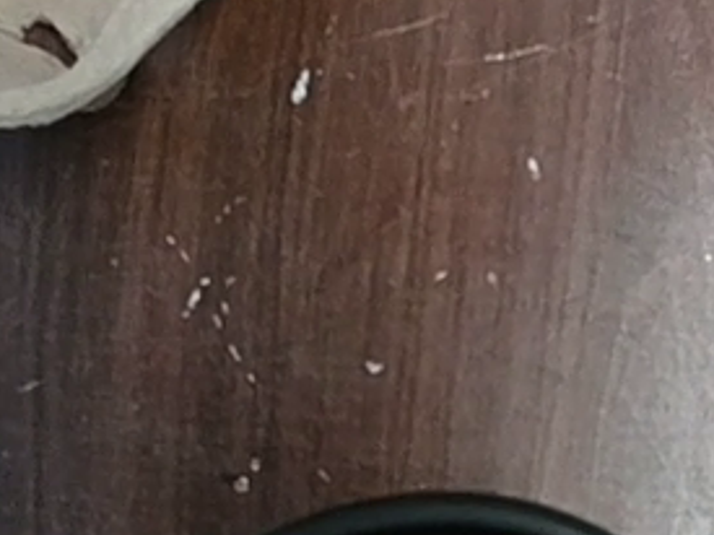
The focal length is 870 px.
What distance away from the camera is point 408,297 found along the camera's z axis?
0.216 metres

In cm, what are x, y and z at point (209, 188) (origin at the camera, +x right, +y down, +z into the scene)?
(-3.9, -2.1, 22.8)

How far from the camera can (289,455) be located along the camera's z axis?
21.3 centimetres

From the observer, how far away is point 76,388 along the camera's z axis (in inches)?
8.80

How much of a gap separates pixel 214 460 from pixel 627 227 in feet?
0.392

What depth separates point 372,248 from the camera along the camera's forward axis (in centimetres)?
21.9

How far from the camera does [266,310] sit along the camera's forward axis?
0.722 ft

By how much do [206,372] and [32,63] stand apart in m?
0.095

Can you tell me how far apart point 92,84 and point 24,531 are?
0.391ft

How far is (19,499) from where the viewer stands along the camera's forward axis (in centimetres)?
22.0

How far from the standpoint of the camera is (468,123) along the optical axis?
0.729 feet

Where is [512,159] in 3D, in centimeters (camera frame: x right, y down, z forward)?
(3.9, -2.8, 21.9)

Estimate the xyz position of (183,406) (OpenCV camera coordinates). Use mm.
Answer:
(-45, 35, 219)

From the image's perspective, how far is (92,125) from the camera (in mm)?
237

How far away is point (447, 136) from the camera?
0.222 m

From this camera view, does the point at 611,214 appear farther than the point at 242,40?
No

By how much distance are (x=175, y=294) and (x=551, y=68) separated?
0.114 metres

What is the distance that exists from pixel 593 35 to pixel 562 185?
4.4 cm

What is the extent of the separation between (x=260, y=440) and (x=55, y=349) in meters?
0.063

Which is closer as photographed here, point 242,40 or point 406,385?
point 406,385
